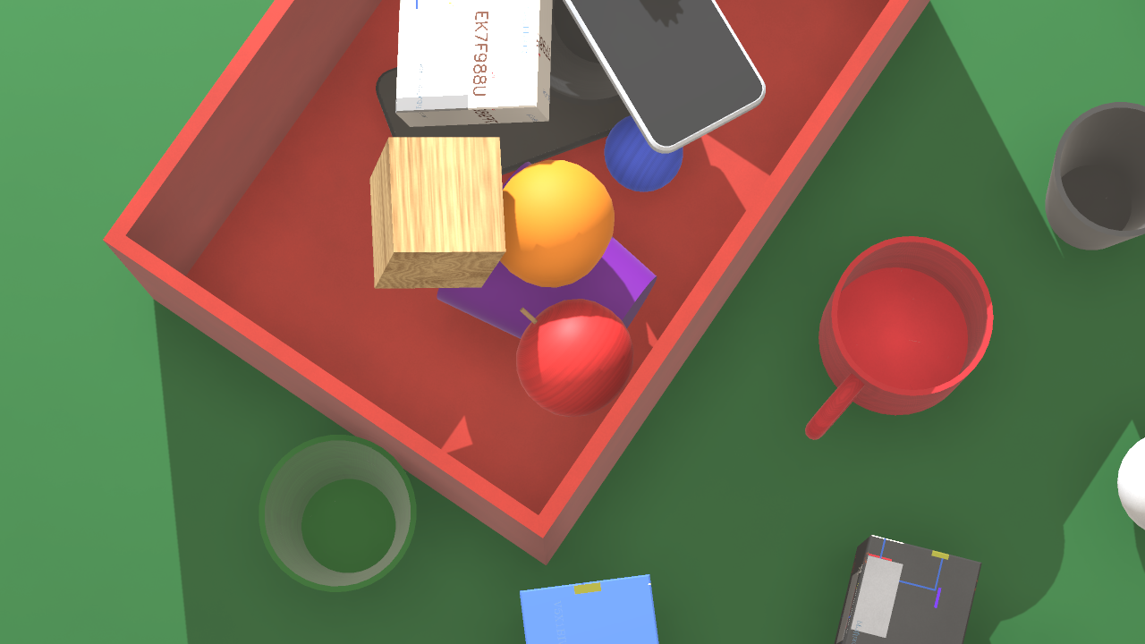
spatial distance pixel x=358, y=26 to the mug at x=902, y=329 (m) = 0.34
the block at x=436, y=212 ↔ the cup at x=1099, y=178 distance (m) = 0.40
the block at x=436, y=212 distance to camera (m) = 1.39
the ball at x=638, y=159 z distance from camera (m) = 1.52
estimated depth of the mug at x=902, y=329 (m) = 1.55
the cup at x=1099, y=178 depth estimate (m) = 1.56
